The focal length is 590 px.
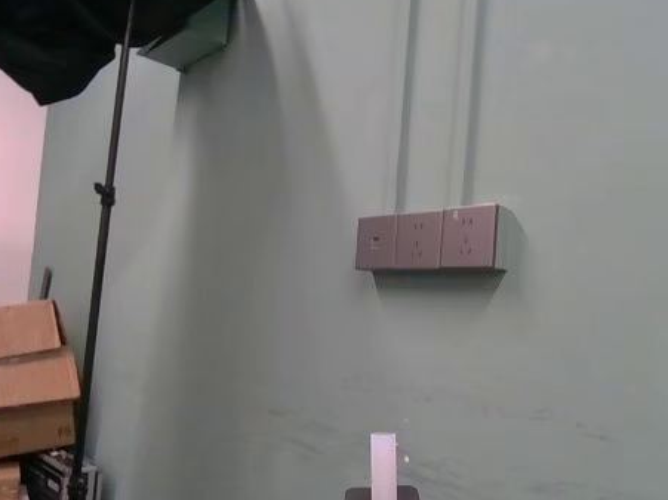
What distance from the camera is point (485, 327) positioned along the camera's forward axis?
2.629 ft

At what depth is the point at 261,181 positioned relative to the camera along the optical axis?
49.16 inches

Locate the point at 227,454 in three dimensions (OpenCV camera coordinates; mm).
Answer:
(-229, 441, 1225)

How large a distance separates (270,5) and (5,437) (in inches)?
54.04

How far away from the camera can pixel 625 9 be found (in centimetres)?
71.9

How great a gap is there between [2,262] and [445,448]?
2168mm

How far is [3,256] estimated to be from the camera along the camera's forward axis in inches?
93.41

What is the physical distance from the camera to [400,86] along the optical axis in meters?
0.979

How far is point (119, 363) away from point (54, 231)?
0.849m

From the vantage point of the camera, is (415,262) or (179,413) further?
(179,413)

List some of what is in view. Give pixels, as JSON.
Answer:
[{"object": "rod", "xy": [384, 484]}]

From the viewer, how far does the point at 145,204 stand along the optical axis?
165.7 cm

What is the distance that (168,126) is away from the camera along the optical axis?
160.5cm

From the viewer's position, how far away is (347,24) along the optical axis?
43.38 inches

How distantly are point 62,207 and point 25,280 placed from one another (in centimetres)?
43.3

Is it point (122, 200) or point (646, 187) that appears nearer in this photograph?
point (646, 187)

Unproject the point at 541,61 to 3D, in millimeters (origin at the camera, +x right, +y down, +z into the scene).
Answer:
(277, -252, 794)

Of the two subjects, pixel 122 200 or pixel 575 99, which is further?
pixel 122 200
